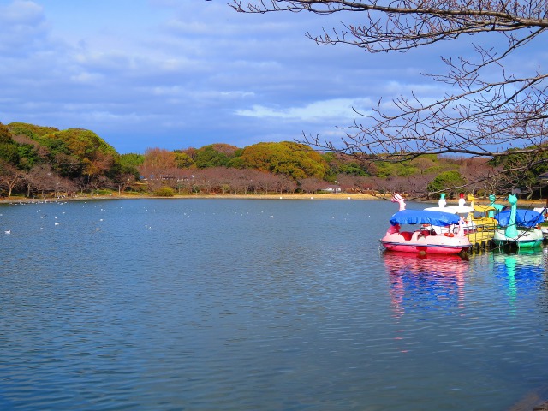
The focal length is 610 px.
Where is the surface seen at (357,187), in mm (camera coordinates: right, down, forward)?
(1049, -231, 7645)

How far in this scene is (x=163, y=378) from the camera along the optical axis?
32.2 feet

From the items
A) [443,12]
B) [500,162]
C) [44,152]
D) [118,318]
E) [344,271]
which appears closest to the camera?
[443,12]

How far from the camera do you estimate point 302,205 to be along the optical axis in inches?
2955

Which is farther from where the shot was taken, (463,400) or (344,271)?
(344,271)

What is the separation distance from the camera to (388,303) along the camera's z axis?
1551 cm

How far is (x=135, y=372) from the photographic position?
33.0 feet

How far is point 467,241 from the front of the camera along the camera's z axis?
25250 mm

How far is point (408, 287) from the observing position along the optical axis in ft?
58.9

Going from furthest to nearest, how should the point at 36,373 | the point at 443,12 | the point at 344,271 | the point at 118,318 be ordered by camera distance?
the point at 344,271
the point at 118,318
the point at 36,373
the point at 443,12

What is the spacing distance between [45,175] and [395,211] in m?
42.9

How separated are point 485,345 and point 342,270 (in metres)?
9.84

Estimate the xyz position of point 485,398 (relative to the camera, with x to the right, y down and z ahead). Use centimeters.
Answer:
(311, 285, 898)

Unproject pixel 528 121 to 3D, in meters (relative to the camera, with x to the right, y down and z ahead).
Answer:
(2.59, -0.86, 6.18)

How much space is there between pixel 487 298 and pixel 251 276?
7257 millimetres

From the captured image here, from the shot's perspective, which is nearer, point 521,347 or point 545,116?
point 545,116

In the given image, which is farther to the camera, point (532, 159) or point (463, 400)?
point (463, 400)

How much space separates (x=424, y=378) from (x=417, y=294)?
7279 millimetres

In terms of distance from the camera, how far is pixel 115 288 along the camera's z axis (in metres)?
17.3

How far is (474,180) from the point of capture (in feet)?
21.9

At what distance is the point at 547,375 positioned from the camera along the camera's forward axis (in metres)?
9.88

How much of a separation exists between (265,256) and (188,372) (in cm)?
1509

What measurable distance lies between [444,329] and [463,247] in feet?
42.6
